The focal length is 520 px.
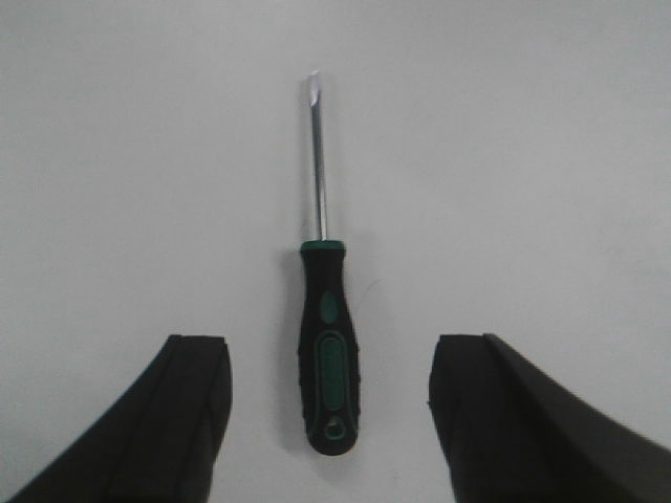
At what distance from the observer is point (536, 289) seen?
0.307 metres

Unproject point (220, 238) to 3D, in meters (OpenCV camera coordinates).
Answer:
(-0.064, 0.002, 0.295)

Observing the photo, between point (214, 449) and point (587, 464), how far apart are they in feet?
0.220

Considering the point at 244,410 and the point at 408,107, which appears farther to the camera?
the point at 408,107

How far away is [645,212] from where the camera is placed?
1.058 ft

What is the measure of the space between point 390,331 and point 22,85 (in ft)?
0.823

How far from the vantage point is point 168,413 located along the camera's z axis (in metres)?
0.087

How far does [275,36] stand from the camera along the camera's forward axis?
31.9 cm

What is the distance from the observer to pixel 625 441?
0.241 feet

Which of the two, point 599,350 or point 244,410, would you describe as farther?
point 599,350

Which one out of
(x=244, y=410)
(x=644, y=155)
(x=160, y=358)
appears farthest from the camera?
(x=644, y=155)

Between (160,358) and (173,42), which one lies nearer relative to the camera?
(160,358)

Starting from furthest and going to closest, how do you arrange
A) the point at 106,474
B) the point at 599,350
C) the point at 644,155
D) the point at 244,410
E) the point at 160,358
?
the point at 644,155, the point at 599,350, the point at 244,410, the point at 160,358, the point at 106,474

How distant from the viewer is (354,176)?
12.13 inches

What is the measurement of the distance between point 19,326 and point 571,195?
32.0 centimetres

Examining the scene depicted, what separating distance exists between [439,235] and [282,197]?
0.311ft

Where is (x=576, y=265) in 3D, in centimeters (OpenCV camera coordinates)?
(14.3, 1.9, 31.2)

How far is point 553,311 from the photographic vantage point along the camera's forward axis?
30.6 cm

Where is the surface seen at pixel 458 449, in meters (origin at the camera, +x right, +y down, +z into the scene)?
(0.022, 0.038, 0.093)

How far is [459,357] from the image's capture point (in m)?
0.104

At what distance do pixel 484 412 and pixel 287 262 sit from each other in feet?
0.702

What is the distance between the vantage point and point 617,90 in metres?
0.335

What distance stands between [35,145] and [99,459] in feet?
0.881
